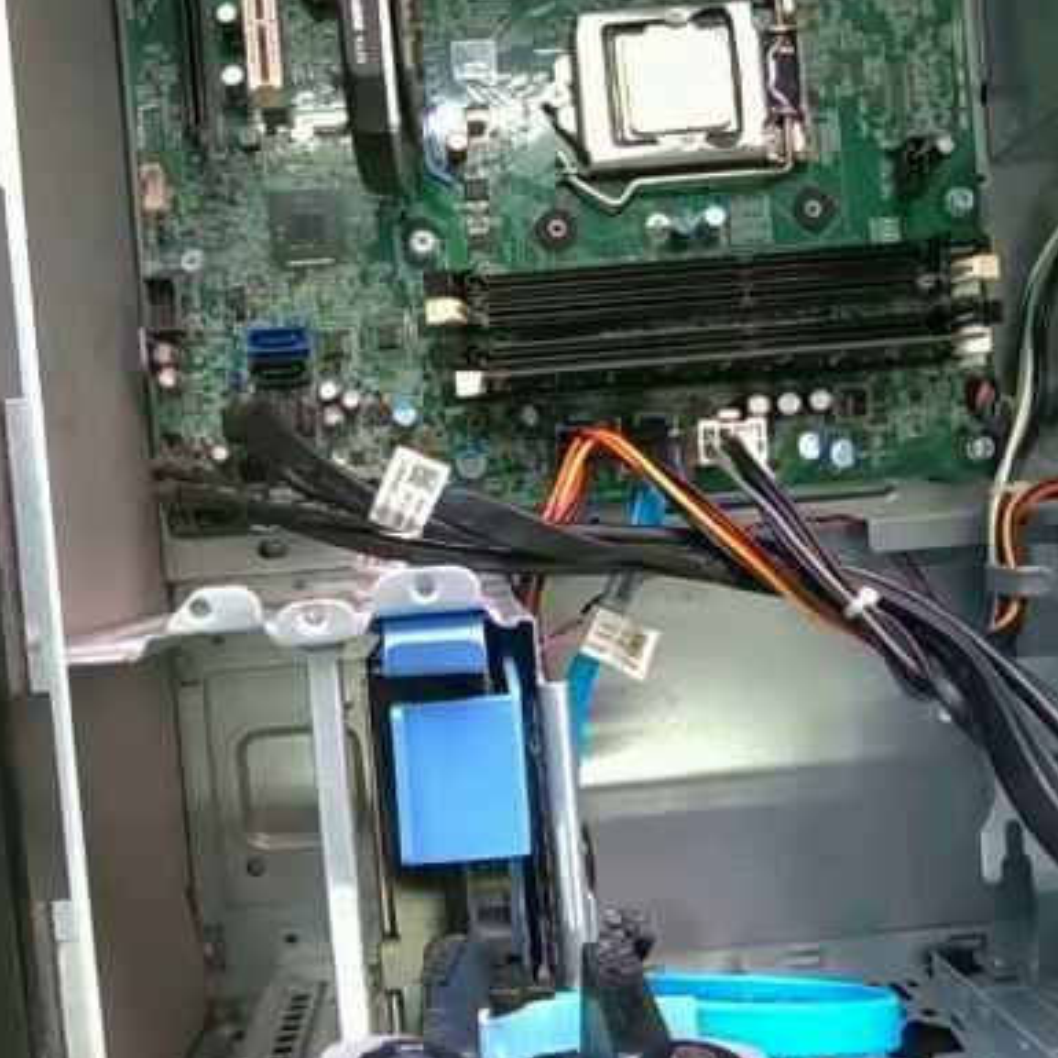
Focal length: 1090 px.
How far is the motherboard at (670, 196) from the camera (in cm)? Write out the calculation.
Physical span ≈ 24.6 cm
Edge pixels: (138, 196), (979, 196)
Span in pixels = 979 - 138 = 841 px
Distance = focal length * physical span / span in pixels = 1090 * 24.6 / 841 = 31.9 cm
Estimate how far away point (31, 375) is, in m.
0.16
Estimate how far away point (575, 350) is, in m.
0.30
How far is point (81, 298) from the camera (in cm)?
25.3
